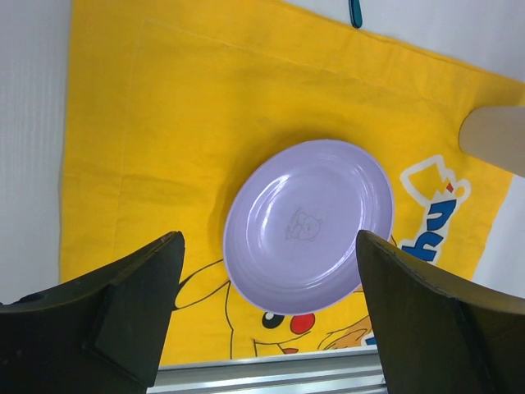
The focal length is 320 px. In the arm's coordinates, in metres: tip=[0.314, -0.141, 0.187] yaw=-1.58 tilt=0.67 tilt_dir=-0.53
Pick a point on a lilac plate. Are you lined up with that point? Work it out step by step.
Lilac plate: at (299, 211)
Spot straight below the gripper: (204, 168)
Gap right in the image ≈ 0.100 m
Gap up in the image ≈ -0.055 m
Image right, in the arm's axes = (cos(yaw), sin(yaw)) = (cos(-1.58), sin(-1.58)) = (-0.009, -1.000)
Image up, in the arm's axes = (-sin(yaw), cos(yaw)) = (1.000, -0.009)
Move = gap right · image right + gap up · image up = 0.100 · (-0.009, -1.000) + (-0.055) · (1.000, -0.009) = (-0.056, -0.100) m
Goal = tip + move = (0.314, -0.141) + (-0.056, -0.100) = (0.258, -0.241) m
Distance to move = √((-0.056)² + (-0.100)²) = 0.115 m
Lined up (within 0.02 m)? 0.115 ≥ 0.02, so no
